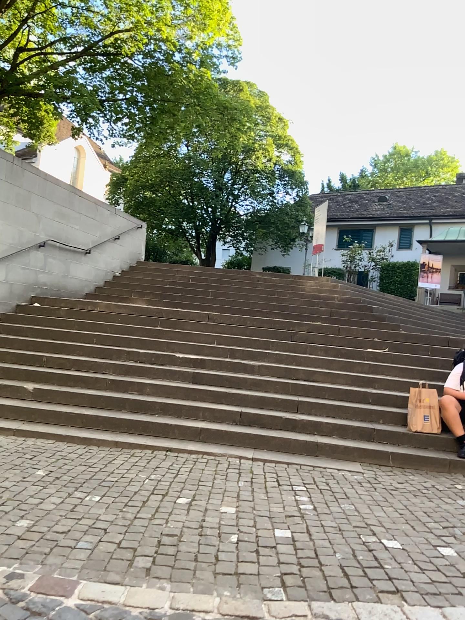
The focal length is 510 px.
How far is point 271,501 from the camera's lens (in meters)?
3.69

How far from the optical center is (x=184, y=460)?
15.0 ft

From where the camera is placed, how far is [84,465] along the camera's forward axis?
166 inches

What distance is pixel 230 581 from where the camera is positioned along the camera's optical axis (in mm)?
2596

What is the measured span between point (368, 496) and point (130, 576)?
2.08 meters

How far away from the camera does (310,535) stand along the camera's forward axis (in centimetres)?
318

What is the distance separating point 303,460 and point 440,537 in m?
1.65

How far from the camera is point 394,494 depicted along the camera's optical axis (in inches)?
160

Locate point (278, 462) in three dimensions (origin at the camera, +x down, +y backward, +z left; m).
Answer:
(1.45, -4.68, -0.43)

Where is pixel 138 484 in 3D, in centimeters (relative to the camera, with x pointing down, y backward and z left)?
(135, -385, 70)

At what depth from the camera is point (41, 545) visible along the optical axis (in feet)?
9.22

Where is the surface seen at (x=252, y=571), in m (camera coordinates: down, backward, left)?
(1.41, -2.70, -0.11)

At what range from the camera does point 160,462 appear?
445 cm

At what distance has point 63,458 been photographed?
434 cm
